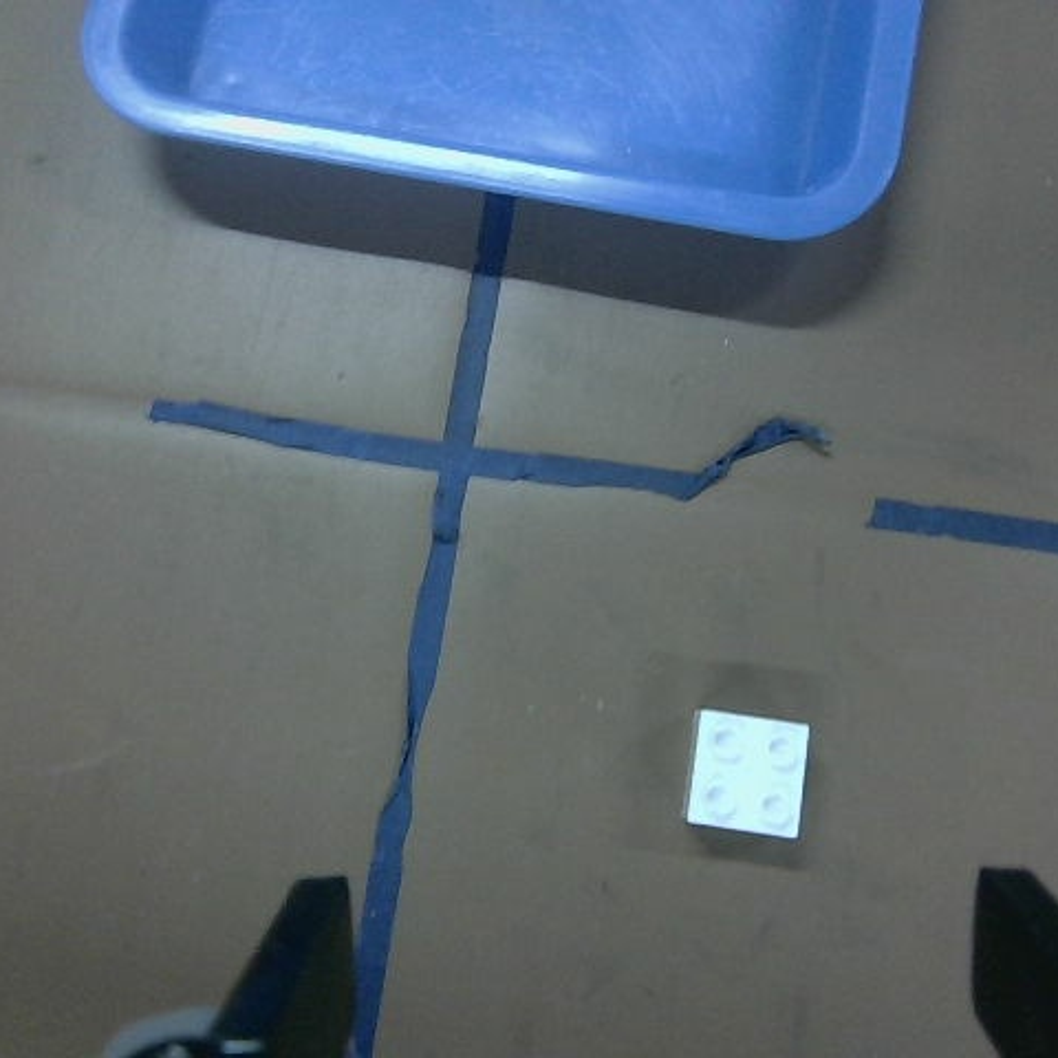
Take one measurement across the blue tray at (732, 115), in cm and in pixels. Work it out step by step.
Real size ~ 24.1 cm
Opposite edges: (133, 119), (902, 119)
Apparent size = 902 - 133 = 769 px
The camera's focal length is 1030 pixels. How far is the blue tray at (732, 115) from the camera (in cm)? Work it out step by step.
Depth = focal length * real size / apparent size = 1030 * 24.1 / 769 = 32.3 cm
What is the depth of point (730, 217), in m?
0.312
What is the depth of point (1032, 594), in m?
0.323
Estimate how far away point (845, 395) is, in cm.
33.6
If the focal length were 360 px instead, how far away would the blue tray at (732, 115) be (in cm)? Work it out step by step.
Depth = focal length * real size / apparent size = 360 * 24.1 / 769 = 11.3 cm
